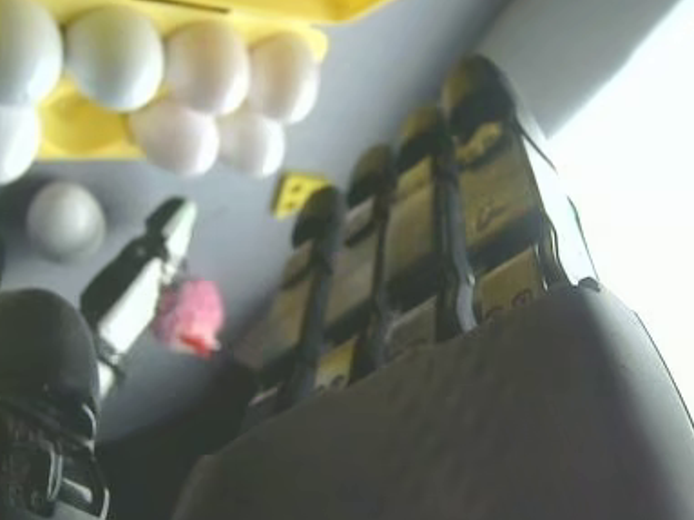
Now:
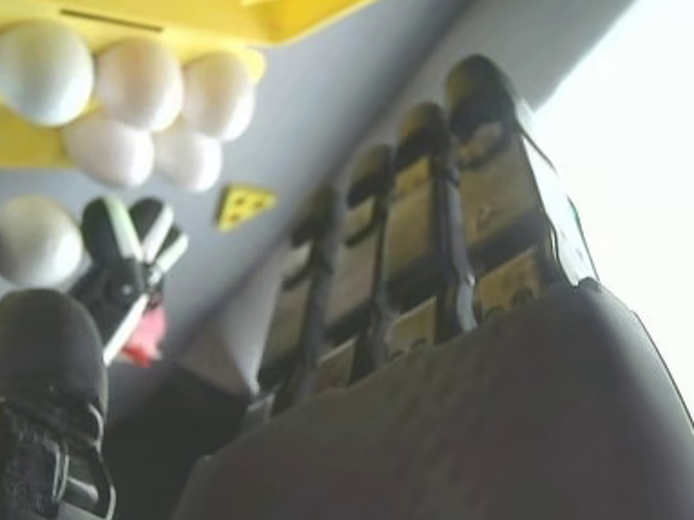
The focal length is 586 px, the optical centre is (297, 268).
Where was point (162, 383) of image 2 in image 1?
[217, 374]
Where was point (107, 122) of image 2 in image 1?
[176, 107]
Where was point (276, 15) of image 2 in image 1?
out of view
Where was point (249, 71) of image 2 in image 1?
[312, 51]
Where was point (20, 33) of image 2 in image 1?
[94, 19]
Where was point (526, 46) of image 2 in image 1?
[594, 14]
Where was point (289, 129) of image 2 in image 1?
[345, 112]
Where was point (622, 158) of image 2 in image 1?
out of view
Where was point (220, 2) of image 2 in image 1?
out of view
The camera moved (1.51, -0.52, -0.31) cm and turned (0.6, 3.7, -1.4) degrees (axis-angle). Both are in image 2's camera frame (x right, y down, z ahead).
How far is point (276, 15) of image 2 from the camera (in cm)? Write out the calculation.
Match in image 1: out of view, so can't triangulate
Depth: about 27.6 cm
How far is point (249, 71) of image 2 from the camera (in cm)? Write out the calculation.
Match in image 1: (312, 51)
Lens distortion: small
With the camera's turn undone = (312, 51) rotated by (-0.6, -3.7, 1.4) degrees = (279, 58)
Shift in x = 279 - 249 = 30 px
Pixels from centre = 279 - 297 = -18 px
Depth = (focal length * move right - pixels from centre * move ahead) / shift = (586 * 1.51 - (-18) * (-0.31)) / 30 = (884.86 - 5.58) / 30 = 879.28 / 30 = 29.3 cm
